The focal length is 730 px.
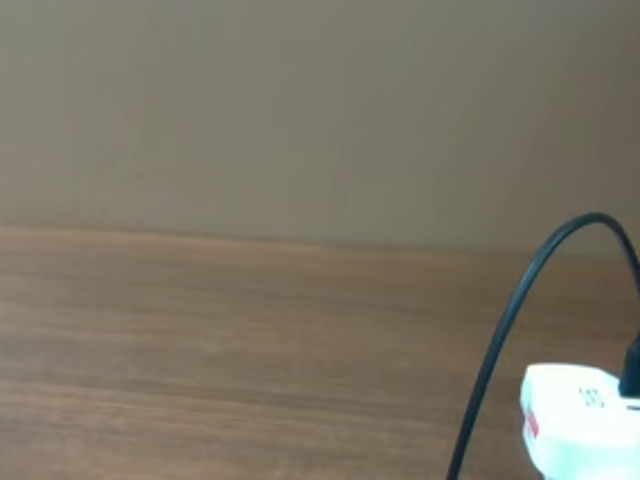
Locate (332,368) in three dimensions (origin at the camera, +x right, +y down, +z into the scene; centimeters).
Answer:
(0.7, 8.2, 46.4)

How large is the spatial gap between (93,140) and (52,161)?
0.043 m

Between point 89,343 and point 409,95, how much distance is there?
31.3 cm

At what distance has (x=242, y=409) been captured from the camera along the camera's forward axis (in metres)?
0.418

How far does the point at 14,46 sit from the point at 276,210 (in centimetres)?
25.4

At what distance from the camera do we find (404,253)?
63.3 centimetres

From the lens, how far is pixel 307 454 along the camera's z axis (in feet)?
1.268

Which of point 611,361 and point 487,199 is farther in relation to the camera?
point 487,199

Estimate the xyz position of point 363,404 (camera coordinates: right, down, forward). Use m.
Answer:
(0.025, 0.097, 0.431)

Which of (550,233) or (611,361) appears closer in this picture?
(611,361)

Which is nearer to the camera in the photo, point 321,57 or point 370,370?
point 370,370

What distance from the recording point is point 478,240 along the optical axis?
64.2cm

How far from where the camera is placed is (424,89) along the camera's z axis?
1.936 feet

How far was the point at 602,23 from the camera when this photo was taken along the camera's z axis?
56.8cm

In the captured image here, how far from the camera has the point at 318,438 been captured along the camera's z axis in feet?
1.310

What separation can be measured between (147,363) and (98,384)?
0.113 feet

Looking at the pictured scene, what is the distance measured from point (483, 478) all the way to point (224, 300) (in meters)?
0.236

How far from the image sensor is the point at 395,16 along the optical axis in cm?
56.8

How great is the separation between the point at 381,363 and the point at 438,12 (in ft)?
0.898

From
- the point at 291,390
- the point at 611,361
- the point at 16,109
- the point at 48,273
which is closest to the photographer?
the point at 291,390

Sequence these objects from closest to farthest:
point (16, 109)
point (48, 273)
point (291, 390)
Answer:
point (291, 390)
point (48, 273)
point (16, 109)

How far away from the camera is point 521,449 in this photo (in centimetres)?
40.2

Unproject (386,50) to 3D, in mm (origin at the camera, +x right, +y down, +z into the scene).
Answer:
(50, -147, 579)
